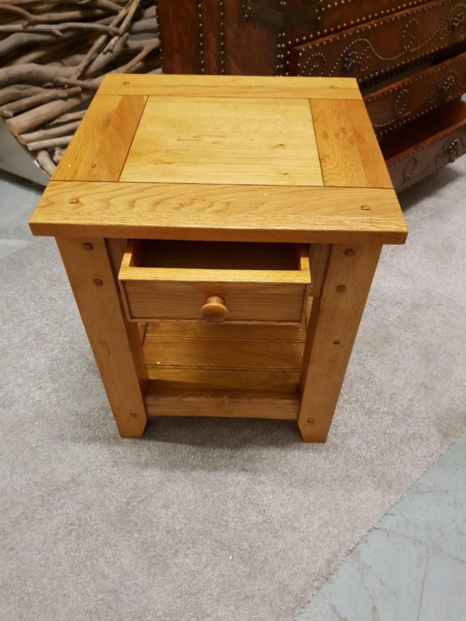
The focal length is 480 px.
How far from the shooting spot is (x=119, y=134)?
30.4 inches

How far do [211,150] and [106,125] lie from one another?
0.62 feet

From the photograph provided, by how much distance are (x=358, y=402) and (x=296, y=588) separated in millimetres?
420

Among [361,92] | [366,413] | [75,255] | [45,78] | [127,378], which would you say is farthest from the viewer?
[45,78]

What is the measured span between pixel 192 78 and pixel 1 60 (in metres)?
1.11

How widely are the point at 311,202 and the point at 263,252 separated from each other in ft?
0.46

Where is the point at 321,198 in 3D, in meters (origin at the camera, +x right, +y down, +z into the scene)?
(0.12, -0.16, 0.66)

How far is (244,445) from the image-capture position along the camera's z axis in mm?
1002

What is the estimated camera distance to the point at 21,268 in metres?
1.43

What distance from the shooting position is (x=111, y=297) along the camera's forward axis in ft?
2.43

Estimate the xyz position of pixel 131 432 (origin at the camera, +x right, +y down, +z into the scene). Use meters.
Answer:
(-0.21, 0.26, 1.00)

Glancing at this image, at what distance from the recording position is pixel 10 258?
146 cm

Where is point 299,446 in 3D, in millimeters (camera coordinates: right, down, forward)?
(141, 286, 1003)

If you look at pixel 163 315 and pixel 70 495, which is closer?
pixel 163 315

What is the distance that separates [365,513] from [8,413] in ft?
2.57

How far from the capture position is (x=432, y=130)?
156cm

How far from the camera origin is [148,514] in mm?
900

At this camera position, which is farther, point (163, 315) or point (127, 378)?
point (127, 378)

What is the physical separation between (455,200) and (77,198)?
146cm

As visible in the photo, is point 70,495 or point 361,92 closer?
point 70,495

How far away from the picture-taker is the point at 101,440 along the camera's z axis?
1014 mm

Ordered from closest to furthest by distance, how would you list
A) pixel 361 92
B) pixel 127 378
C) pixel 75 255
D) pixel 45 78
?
pixel 75 255
pixel 127 378
pixel 361 92
pixel 45 78

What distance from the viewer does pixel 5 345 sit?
47.4 inches
